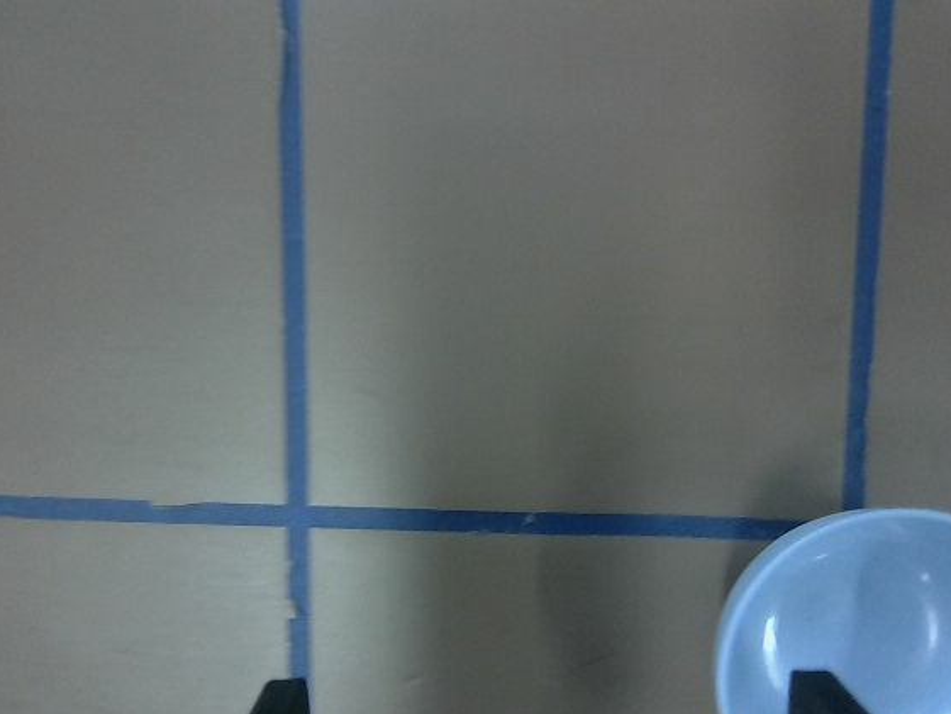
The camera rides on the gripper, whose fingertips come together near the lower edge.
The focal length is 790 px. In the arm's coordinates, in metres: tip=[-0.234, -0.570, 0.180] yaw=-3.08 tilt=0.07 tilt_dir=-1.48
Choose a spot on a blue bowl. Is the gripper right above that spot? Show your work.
Blue bowl: pixel (897, 601)
Going straight down, the gripper lands at: (515, 524)
Offset right in the image ≈ 0.160 m
Offset up in the image ≈ -0.034 m
Image right, in the arm's axes = (cos(yaw), sin(yaw)) = (cos(-3.08), sin(-3.08)) = (-0.998, -0.062)
Image up, in the arm's axes = (-sin(yaw), cos(yaw)) = (0.062, -0.998)
Move = offset right · image right + offset up · image up = 0.160 · (-0.998, -0.062) + (-0.034) · (0.062, -0.998) = (-0.162, 0.024) m
Target = tip + move = (-0.234, -0.570) + (-0.162, 0.024) = (-0.396, -0.546) m
Length of the move = √((-0.162)² + 0.024²) = 0.164 m
Lined up (within 0.02 m)? 0.164 ≥ 0.02, so no
